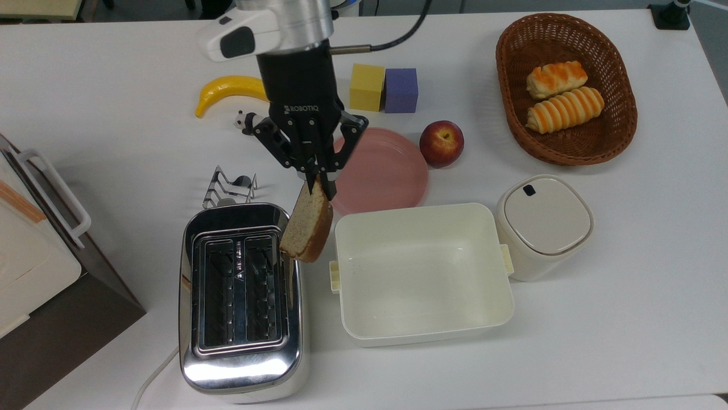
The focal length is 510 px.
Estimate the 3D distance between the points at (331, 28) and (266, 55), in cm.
7.0
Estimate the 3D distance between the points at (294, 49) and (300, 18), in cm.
3.3
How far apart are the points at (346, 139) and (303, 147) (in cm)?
5.6
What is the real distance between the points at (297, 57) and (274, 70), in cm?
2.6
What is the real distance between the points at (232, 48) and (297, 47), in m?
0.062
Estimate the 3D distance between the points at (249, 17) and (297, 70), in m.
0.064
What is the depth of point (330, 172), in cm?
56.6
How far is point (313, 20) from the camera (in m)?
0.463
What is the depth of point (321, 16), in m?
0.468
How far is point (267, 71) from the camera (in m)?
0.490
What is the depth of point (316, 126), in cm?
52.5
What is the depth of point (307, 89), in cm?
49.3
